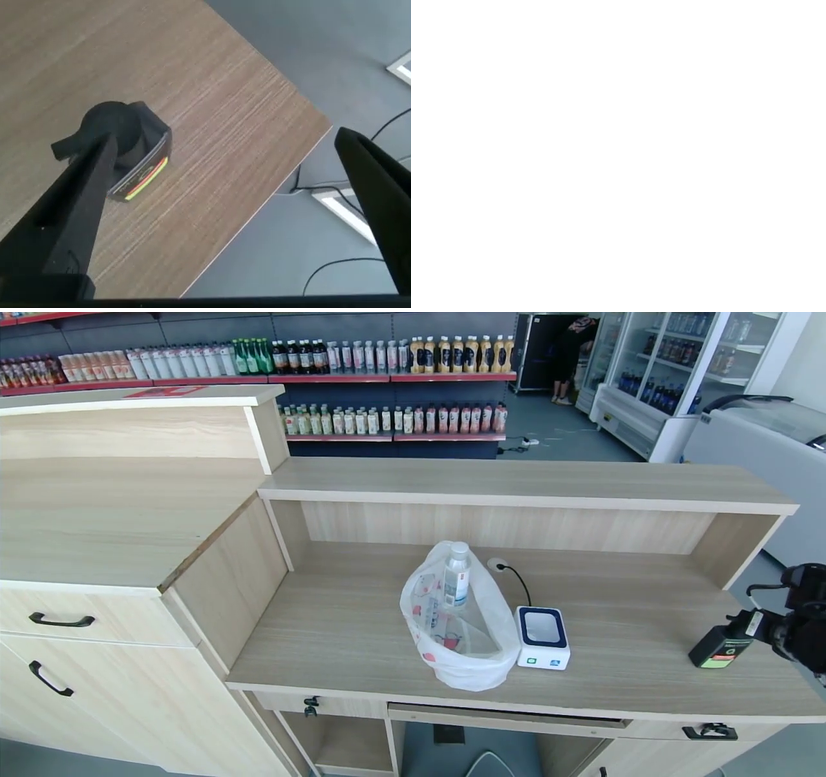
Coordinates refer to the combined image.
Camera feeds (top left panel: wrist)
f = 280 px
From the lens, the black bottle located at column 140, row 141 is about 15 cm away.
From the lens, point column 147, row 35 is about 31 cm away.
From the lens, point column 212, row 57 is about 32 cm away.
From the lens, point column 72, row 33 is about 29 cm away.
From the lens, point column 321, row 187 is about 117 cm away.
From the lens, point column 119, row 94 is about 29 cm away.
